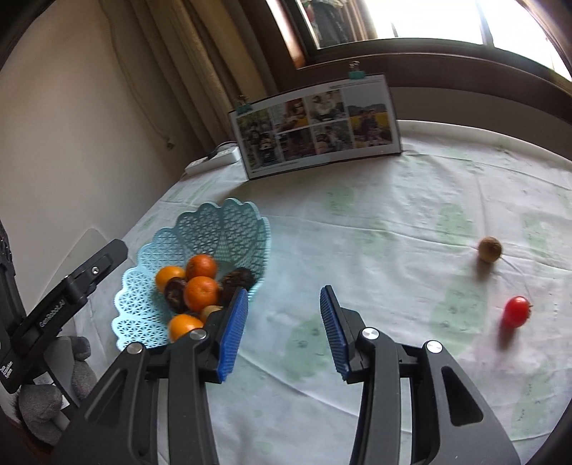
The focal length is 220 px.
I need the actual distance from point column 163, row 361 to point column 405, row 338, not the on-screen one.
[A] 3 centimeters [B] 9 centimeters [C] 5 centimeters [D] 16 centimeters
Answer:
D
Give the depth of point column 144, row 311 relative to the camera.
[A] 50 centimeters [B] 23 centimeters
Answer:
B
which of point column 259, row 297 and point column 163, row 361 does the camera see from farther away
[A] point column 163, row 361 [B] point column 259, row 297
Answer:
B
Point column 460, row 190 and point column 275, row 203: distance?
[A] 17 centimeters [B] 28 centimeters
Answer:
B
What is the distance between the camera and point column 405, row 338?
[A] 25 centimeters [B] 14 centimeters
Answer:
B
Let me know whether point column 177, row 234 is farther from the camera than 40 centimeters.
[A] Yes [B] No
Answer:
B
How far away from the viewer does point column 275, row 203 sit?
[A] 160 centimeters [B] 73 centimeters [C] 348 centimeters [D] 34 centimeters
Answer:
D
